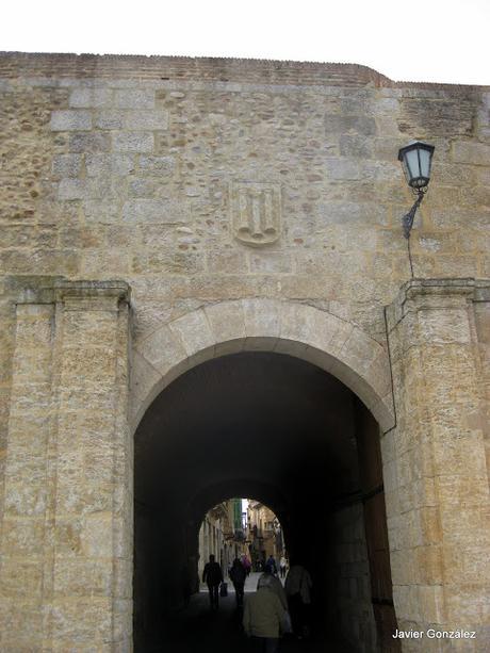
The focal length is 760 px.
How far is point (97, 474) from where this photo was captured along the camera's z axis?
4.96 metres

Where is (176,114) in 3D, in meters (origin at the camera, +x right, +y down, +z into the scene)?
(-0.57, -1.77, 6.31)

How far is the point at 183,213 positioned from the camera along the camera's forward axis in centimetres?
604

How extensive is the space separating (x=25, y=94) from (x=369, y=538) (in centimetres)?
510

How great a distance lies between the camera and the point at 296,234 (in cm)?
607

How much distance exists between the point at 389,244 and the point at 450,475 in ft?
6.51

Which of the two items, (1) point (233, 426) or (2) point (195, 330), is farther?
(1) point (233, 426)

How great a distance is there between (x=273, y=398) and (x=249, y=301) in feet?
11.8

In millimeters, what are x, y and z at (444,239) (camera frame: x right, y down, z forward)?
(1639, -717, 6203)

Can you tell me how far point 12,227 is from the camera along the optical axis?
593 cm

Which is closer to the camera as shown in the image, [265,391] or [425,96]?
[425,96]

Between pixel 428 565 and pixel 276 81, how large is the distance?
4077 mm

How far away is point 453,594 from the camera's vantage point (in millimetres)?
4875

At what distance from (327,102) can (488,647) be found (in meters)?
4.36

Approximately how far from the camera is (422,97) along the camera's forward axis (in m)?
6.61

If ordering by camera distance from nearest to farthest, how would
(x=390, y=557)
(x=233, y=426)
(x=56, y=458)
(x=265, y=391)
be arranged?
(x=56, y=458), (x=390, y=557), (x=265, y=391), (x=233, y=426)

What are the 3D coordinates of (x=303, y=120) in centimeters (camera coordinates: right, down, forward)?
(49, -174, 640)

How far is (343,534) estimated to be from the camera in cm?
915

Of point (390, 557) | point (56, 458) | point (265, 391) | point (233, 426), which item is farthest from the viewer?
point (233, 426)

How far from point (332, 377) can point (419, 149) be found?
3.01 meters

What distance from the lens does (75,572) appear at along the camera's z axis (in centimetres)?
475

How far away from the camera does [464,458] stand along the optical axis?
5.14 metres

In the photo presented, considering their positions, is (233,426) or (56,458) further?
(233,426)
